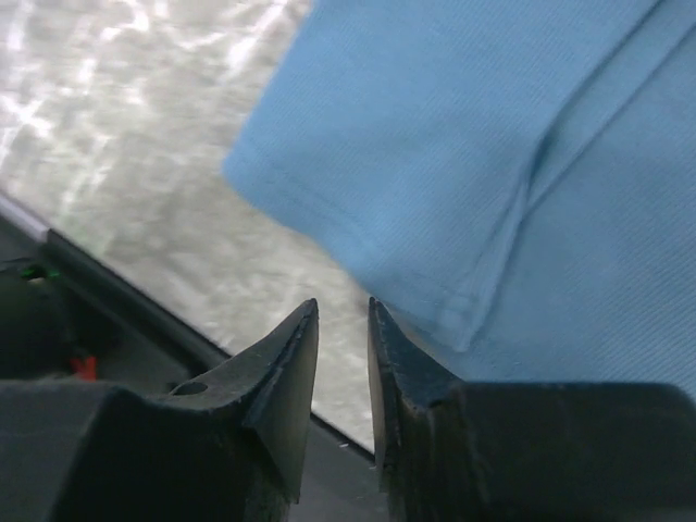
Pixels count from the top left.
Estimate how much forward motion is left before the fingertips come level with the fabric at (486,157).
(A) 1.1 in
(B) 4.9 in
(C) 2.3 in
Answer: (A) 1.1 in
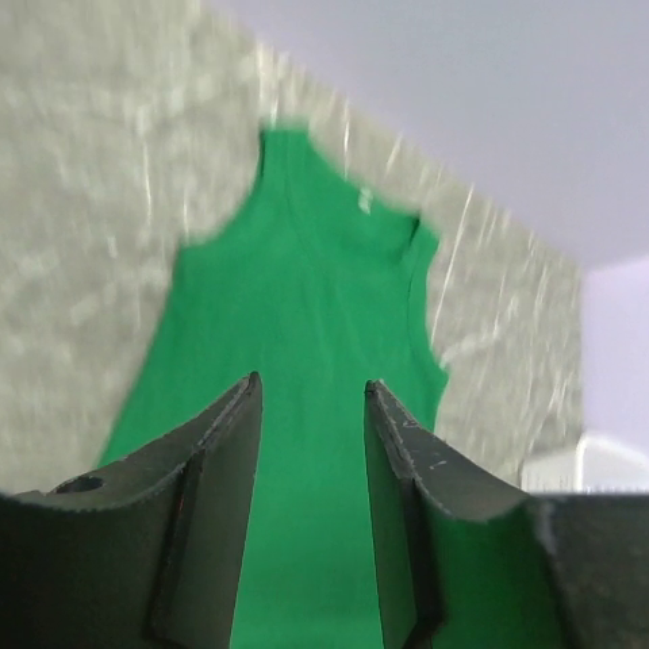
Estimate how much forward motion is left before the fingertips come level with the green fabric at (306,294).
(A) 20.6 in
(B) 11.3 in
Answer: (B) 11.3 in
